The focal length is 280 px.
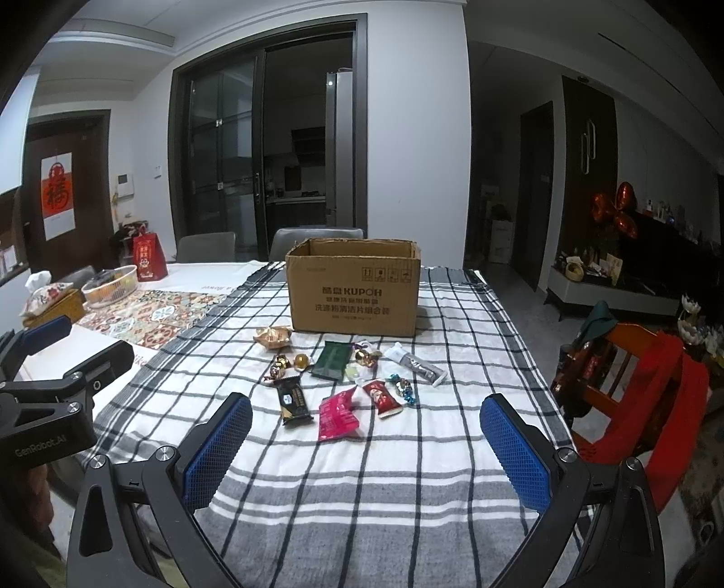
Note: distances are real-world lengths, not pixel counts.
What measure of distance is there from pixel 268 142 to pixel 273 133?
0.514 feet

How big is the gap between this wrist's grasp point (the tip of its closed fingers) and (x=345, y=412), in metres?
0.202

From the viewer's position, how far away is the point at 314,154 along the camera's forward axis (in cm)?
349.6

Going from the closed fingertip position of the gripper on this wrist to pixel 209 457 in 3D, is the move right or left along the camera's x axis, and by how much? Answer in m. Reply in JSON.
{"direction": "left", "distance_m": 0.050}

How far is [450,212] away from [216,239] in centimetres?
125.5

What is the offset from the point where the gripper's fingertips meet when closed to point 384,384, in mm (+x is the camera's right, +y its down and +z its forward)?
(27, 72, 276)

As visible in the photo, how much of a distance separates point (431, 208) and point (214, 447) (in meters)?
1.645

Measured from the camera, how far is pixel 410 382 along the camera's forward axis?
0.407m

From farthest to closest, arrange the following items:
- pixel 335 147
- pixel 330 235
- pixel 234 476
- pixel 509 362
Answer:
pixel 335 147, pixel 330 235, pixel 509 362, pixel 234 476

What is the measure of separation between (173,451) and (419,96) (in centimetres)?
175.3

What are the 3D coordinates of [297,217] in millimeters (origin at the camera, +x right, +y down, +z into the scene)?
(-946, -1291, 3590)

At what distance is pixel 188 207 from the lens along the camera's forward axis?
5.980ft

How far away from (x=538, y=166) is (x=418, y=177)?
207.2 centimetres

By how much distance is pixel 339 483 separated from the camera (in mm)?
255

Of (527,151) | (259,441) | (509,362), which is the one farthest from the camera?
(527,151)

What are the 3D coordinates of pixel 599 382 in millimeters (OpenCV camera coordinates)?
(581, 176, 497)

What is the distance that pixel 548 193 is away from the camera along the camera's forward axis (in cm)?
225.2

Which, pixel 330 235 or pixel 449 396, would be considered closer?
pixel 449 396

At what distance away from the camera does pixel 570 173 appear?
178.3 centimetres

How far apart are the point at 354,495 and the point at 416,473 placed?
0.071 meters

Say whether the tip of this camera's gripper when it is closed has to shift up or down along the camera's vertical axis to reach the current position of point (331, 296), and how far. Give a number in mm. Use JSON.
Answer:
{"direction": "up", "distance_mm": 62}

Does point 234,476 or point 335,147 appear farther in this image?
point 335,147

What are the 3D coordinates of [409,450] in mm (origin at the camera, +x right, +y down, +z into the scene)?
(51, 162, 295)

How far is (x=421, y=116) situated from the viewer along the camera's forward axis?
127.7cm

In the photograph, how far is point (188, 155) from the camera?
1616 millimetres

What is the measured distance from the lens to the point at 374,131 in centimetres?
136.1
